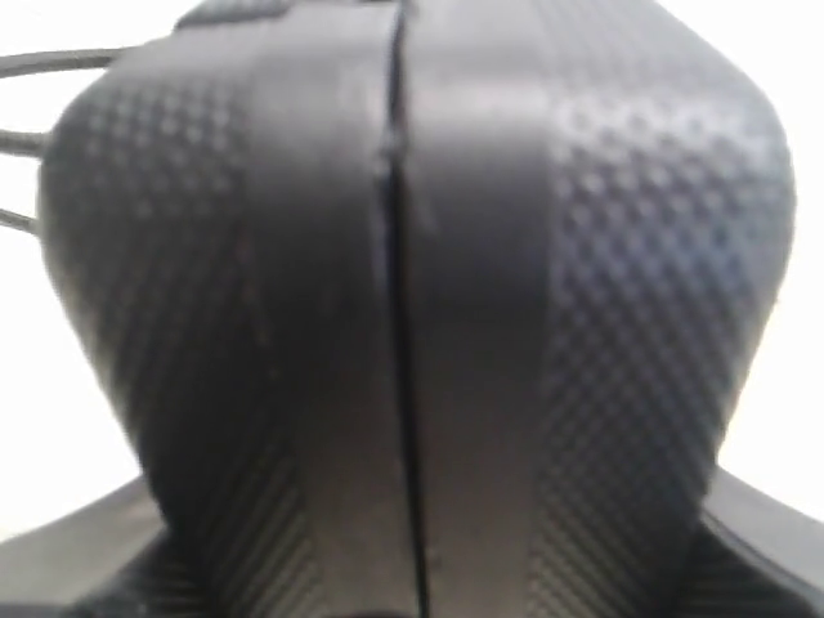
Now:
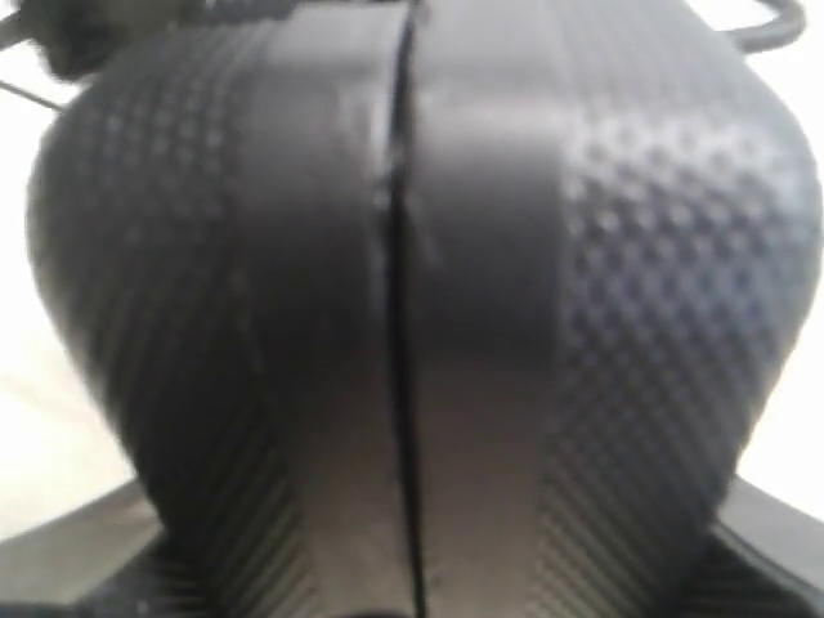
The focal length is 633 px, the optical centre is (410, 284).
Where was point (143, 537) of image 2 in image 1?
on the gripper
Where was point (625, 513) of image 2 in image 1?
on the gripper
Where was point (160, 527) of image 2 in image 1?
on the gripper
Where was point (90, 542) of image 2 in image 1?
on the gripper
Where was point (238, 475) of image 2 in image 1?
on the gripper
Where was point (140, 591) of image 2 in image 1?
on the gripper
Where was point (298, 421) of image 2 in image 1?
on the gripper
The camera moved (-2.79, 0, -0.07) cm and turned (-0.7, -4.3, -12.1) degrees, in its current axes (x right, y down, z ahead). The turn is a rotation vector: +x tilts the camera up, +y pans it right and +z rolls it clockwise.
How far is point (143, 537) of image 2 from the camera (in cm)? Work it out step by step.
In image 1: it moves with the camera, so can't triangulate
Depth by eye ≈ 6.7 cm
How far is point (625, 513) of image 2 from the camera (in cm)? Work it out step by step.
In image 1: it moves with the camera, so can't triangulate
Depth by eye ≈ 6.7 cm
